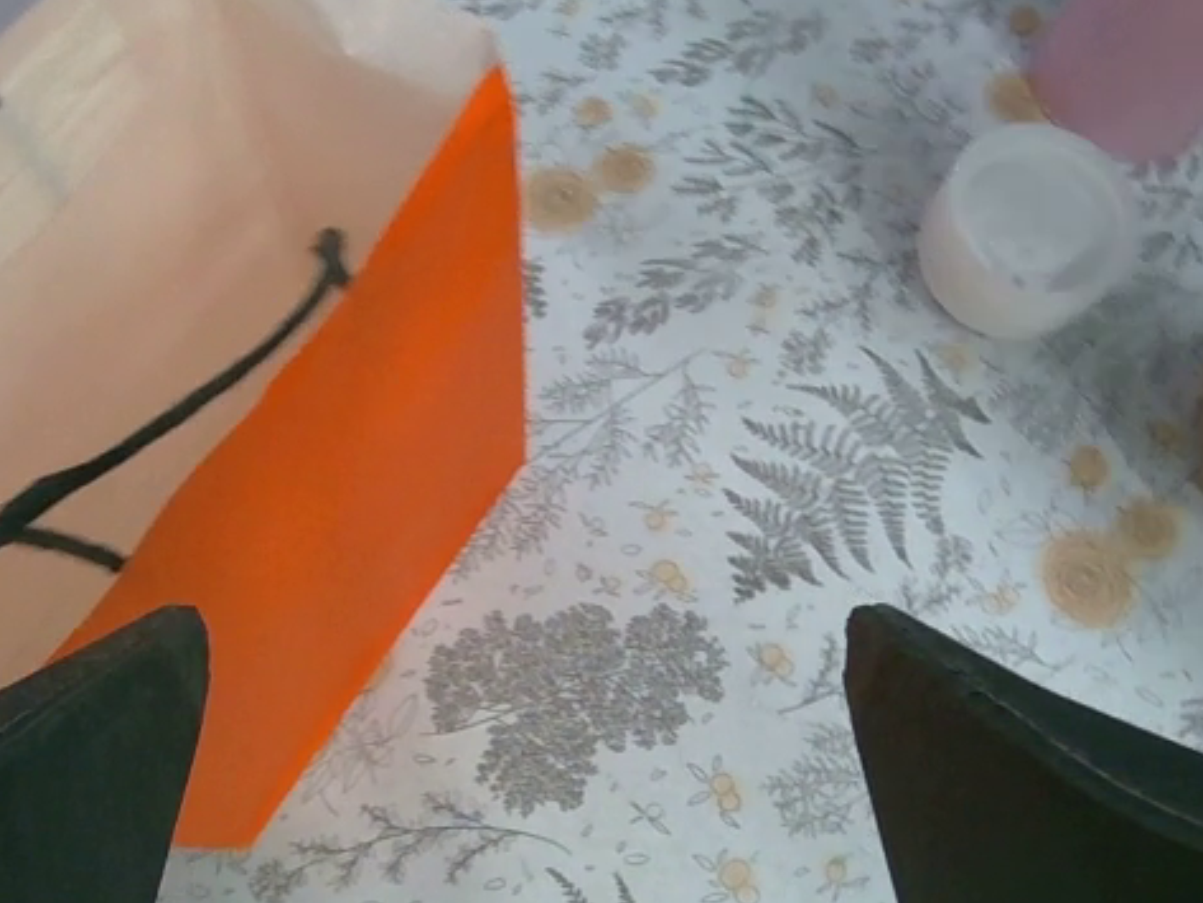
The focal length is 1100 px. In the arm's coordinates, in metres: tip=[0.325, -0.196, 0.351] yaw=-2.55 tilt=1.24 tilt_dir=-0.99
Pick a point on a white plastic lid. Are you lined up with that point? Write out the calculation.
White plastic lid: at (1023, 237)
Spot straight below the gripper: (507, 803)
Error right in the image ≈ 0.239 m
Error up in the image ≈ 0.252 m
Image right, in the arm's axes = (cos(yaw), sin(yaw)) = (cos(-2.55), sin(-2.55)) = (-0.830, -0.558)
Image up, in the arm's axes = (-sin(yaw), cos(yaw)) = (0.558, -0.830)
Move = error right × image right + error up × image up = 0.239 × (-0.830, -0.558) + 0.252 × (0.558, -0.830) = (-0.058, -0.343) m
Goal = tip + move = (0.325, -0.196) + (-0.058, -0.343) = (0.267, -0.539) m
Distance to move = √((-0.058)² + (-0.343)²) = 0.348 m
Lined up (within 0.02 m)? 0.348 ≥ 0.02, so no
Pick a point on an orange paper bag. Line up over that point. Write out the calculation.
Orange paper bag: at (214, 225)
Spot straight below the gripper: (507, 803)
Error right in the image ≈ -0.104 m
Error up in the image ≈ 0.176 m
Image right, in the arm's axes = (cos(yaw), sin(yaw)) = (cos(-2.55), sin(-2.55)) = (-0.830, -0.558)
Image up, in the arm's axes = (-sin(yaw), cos(yaw)) = (0.558, -0.830)
Move = error right × image right + error up × image up = -0.104 × (-0.830, -0.558) + 0.176 × (0.558, -0.830) = (0.185, -0.088) m
Goal = tip + move = (0.325, -0.196) + (0.185, -0.088) = (0.510, -0.284) m
Distance to move = √(0.185² + (-0.088)²) = 0.205 m
Lined up to begin with (within 0.02 m)? 0.205 ≥ 0.02, so no
